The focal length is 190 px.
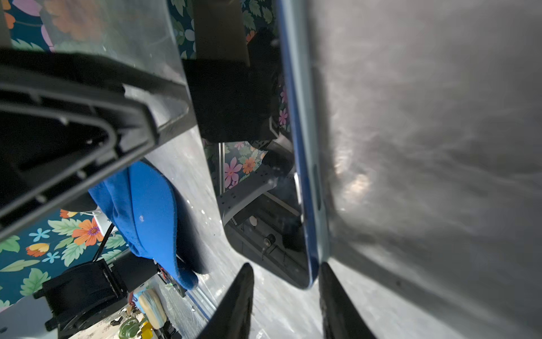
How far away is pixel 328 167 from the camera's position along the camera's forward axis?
8.7 centimetres

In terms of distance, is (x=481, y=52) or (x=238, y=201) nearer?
(x=481, y=52)

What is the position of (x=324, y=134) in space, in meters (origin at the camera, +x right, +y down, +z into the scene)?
(0.018, -0.012, 0.083)

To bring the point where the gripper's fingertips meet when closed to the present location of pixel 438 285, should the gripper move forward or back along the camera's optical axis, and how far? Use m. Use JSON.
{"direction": "back", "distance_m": 0.020}

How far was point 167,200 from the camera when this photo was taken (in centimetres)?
21.4

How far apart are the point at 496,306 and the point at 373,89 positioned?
0.268ft

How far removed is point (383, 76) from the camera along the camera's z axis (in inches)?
2.44

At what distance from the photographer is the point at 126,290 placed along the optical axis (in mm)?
339

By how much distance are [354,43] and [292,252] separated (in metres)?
0.10

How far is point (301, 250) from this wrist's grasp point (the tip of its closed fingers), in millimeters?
15

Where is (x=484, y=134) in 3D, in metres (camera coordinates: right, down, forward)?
(0.056, -0.008, 0.053)

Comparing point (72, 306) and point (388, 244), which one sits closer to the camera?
point (388, 244)

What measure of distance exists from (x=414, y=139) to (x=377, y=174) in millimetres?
18

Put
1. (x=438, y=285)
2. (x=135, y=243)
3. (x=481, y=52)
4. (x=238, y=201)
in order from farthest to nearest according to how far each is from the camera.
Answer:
1. (x=135, y=243)
2. (x=238, y=201)
3. (x=438, y=285)
4. (x=481, y=52)

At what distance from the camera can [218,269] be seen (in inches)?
8.74

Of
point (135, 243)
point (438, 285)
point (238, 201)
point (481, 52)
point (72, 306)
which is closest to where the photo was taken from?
point (481, 52)

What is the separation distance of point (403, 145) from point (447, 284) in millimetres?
54

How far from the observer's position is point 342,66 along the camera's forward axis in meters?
0.07

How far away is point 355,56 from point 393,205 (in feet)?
0.18

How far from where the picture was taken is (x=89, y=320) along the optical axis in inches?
11.33

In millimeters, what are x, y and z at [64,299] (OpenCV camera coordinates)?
(-320, 185, 278)

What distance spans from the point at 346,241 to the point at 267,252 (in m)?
0.05

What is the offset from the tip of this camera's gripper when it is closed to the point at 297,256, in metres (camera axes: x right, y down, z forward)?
(0.009, -0.002, 0.011)

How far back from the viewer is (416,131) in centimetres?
6.2

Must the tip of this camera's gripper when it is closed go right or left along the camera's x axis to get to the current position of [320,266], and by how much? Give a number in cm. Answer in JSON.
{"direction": "right", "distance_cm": 1.8}

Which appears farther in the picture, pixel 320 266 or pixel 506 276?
pixel 320 266

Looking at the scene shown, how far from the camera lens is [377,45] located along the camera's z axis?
2.36 inches
